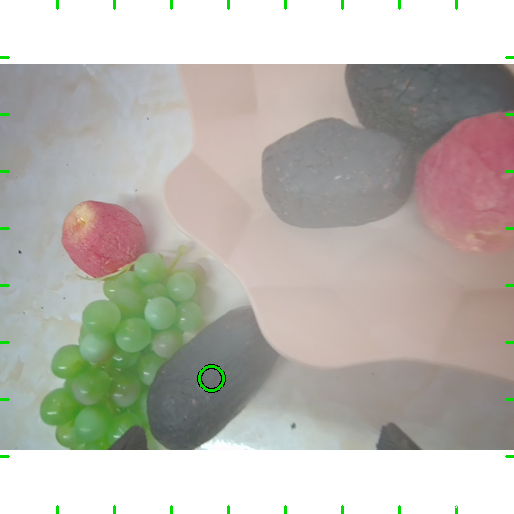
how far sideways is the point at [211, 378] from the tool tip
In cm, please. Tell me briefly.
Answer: Looks like 2.4 cm left.
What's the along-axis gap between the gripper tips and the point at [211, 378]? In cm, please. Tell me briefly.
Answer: Approximately 4.6 cm.
